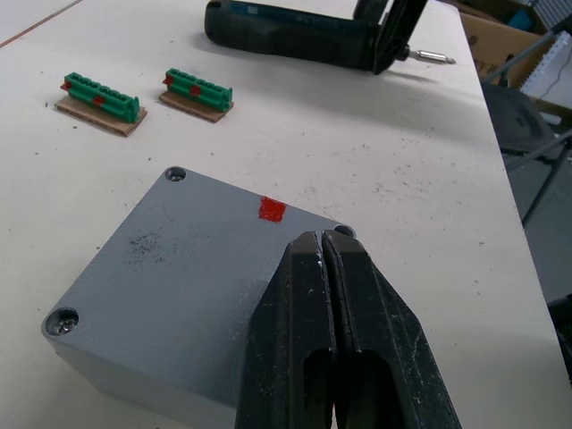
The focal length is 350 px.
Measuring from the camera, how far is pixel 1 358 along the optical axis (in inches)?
5.16

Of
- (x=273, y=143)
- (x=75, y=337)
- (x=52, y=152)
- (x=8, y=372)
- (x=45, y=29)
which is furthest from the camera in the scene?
(x=45, y=29)

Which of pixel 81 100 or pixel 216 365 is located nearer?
pixel 216 365

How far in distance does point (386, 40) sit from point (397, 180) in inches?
5.64

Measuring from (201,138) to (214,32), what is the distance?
126 mm

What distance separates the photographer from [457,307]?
0.187m

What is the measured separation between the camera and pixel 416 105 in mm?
317

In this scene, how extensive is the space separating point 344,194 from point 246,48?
0.178m

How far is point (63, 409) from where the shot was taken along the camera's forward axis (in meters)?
0.125

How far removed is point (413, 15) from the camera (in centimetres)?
29.2

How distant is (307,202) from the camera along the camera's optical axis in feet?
0.698

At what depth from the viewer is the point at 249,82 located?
28.5 cm

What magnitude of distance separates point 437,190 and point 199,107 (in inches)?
6.95

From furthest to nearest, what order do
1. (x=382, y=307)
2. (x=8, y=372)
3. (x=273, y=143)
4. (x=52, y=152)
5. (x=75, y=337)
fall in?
1. (x=273, y=143)
2. (x=52, y=152)
3. (x=8, y=372)
4. (x=75, y=337)
5. (x=382, y=307)

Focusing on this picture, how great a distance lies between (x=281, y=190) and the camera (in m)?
0.215

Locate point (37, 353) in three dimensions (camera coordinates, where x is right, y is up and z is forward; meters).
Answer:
(-0.097, -0.054, 0.134)

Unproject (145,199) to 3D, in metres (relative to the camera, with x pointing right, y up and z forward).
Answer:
(-0.050, 0.005, 0.123)

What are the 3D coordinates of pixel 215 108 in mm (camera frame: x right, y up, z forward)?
(-49, 73, 245)

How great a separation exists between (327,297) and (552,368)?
7.05 inches

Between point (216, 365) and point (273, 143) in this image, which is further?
point (273, 143)

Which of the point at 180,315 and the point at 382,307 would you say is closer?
the point at 382,307

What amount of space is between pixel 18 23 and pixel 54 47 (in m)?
0.043

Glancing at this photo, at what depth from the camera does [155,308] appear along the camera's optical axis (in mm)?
100
